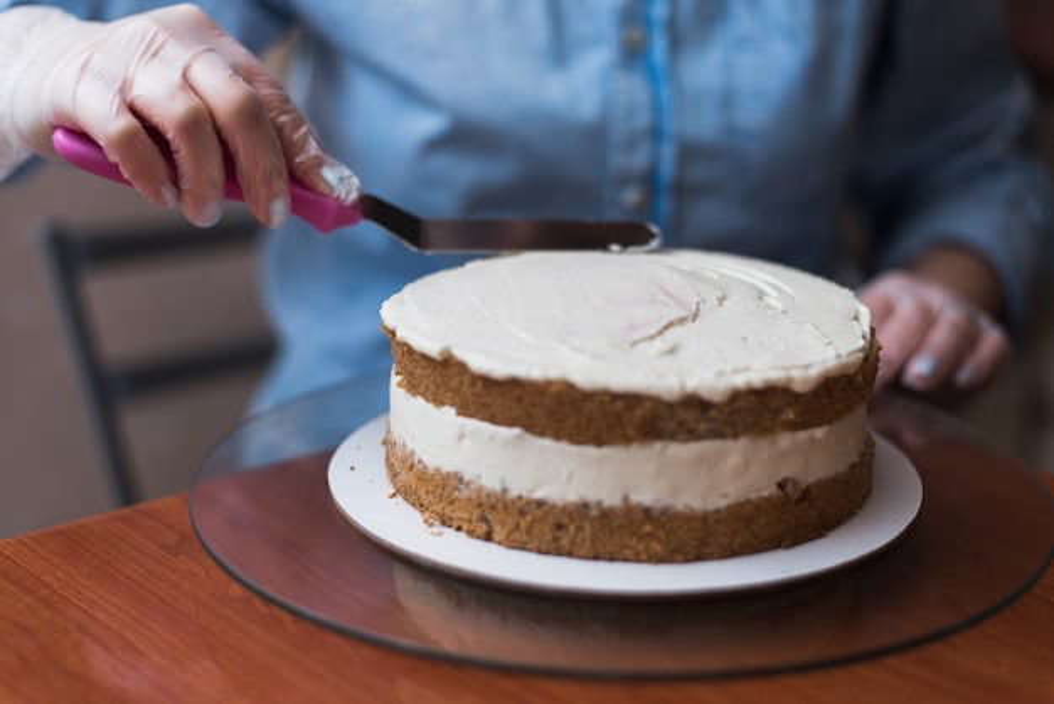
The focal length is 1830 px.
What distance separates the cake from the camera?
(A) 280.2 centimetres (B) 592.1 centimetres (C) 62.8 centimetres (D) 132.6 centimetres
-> C
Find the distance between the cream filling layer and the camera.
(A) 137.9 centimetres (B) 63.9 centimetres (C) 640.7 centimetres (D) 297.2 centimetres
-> B
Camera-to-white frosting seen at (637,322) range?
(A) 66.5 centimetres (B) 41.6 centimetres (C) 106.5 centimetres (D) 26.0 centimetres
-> A
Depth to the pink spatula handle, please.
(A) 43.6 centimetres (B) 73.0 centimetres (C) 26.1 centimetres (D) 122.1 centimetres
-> B
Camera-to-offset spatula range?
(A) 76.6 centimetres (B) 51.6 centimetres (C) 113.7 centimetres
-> A
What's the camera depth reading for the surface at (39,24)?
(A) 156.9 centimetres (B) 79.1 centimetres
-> B
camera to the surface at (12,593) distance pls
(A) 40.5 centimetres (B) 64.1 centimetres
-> B
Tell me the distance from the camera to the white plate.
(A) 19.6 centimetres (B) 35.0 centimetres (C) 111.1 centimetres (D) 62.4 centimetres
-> D
